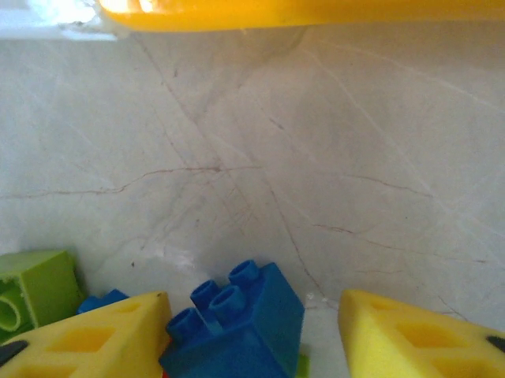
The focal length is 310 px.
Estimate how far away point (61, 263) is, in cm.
11.3
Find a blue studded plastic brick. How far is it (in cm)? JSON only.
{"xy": [241, 332], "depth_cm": 7.3}
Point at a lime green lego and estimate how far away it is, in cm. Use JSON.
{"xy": [41, 294], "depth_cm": 10.4}
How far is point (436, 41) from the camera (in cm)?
7.6
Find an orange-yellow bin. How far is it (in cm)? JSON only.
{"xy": [139, 15], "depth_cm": 5.7}
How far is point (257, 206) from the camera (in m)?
0.098
